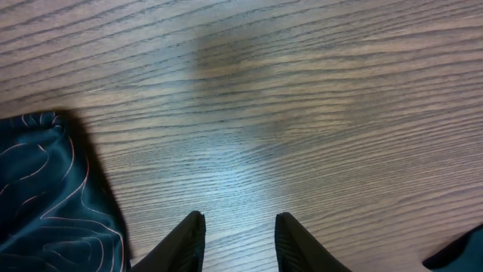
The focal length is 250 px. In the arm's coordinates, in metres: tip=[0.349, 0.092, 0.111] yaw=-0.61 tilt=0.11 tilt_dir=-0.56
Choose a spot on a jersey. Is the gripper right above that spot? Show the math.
Jersey: pixel (45, 197)
Going straight down, the gripper lands at: (224, 118)
Gap right in the image ≈ -0.152 m
Gap up in the image ≈ -0.061 m
Image right, in the arm's axes = (cos(yaw), sin(yaw)) = (cos(-0.61), sin(-0.61)) = (0.820, -0.573)
Image up, in the arm's axes = (-sin(yaw), cos(yaw)) = (0.573, 0.820)
Move = gap right * image right + gap up * image up = -0.152 * (0.820, -0.573) + (-0.061) * (0.573, 0.820) = (-0.160, 0.037) m
Goal = tip + move = (0.349, 0.092) + (-0.160, 0.037) = (0.189, 0.129) m
Length of the move = sqrt((-0.160)^2 + 0.037^2) = 0.164 m
Lined up (within 0.02 m)? 0.164 >= 0.02, so no
